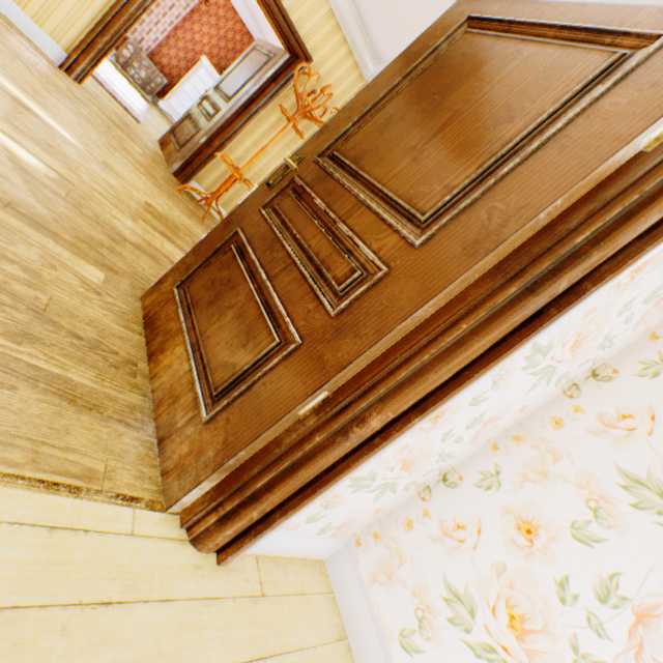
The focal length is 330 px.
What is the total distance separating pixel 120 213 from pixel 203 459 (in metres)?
2.14

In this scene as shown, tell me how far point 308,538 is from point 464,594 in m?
0.66

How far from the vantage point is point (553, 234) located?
939 millimetres

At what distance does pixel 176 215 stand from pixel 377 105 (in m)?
2.72

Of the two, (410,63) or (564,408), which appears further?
(410,63)

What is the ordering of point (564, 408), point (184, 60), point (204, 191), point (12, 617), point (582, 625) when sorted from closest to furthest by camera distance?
1. point (12, 617)
2. point (582, 625)
3. point (564, 408)
4. point (204, 191)
5. point (184, 60)

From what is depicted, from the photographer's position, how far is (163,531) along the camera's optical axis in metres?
1.08

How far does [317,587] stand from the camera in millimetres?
1498

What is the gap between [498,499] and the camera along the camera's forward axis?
1.41 meters

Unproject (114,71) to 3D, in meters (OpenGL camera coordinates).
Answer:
(-4.19, 5.01, -6.40)

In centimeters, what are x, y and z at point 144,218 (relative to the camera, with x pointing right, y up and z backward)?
(-156, 95, -276)

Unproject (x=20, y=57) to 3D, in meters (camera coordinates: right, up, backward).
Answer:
(-2.73, 2.40, -2.90)

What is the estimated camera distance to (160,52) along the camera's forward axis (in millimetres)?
7961

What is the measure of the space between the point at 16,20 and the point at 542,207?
534cm

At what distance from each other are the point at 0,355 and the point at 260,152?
4115 millimetres

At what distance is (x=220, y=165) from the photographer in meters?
4.80

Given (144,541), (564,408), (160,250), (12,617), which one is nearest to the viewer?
(12,617)

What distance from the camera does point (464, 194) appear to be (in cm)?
109

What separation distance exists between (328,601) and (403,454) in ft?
2.69

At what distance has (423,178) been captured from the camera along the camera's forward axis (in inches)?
47.1

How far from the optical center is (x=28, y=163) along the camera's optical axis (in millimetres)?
1894

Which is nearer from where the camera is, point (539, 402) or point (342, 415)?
point (342, 415)

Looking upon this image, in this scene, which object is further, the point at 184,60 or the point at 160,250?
the point at 184,60
